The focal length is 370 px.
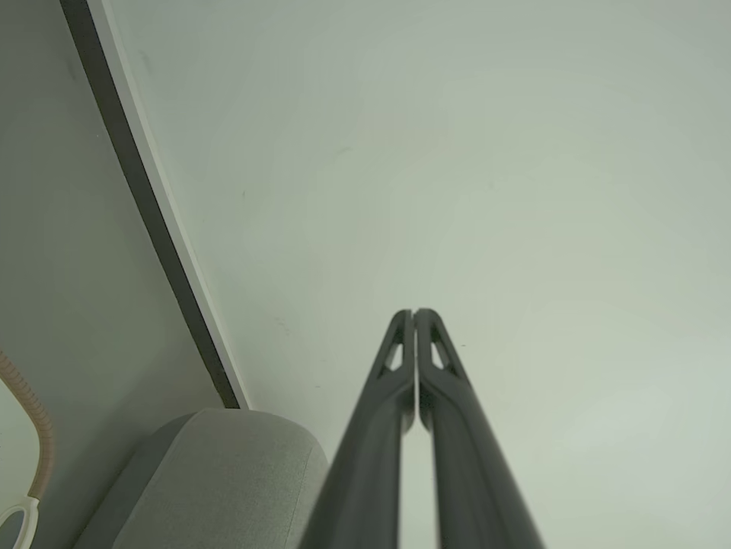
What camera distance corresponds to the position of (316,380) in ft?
2.994

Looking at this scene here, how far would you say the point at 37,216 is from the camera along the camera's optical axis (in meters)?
0.536

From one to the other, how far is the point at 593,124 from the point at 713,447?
39.05 inches

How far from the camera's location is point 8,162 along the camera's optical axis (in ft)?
1.630

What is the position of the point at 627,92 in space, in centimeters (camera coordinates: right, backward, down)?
(38.0, -50.2, -26.6)

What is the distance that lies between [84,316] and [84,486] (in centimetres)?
26.7

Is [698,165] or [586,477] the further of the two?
[586,477]

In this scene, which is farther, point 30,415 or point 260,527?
point 260,527

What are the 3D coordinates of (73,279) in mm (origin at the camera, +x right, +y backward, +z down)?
(-436, -591, 8)

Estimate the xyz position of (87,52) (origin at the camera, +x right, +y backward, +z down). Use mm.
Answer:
(-409, -583, -327)

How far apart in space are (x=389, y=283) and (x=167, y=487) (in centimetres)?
48.9

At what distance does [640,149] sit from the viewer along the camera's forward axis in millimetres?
535

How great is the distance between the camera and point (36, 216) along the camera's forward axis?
1.754 ft

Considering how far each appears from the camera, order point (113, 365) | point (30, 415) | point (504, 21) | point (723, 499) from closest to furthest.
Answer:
point (30, 415), point (504, 21), point (113, 365), point (723, 499)

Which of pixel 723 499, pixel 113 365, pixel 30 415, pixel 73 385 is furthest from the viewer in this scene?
pixel 723 499

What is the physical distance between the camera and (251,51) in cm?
55.7

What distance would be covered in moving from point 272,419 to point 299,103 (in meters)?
0.539

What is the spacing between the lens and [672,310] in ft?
2.201

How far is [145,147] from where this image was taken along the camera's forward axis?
0.645 meters

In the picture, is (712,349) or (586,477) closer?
(712,349)

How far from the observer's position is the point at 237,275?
2.539ft

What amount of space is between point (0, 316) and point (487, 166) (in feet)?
2.291

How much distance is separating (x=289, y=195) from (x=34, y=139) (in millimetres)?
344
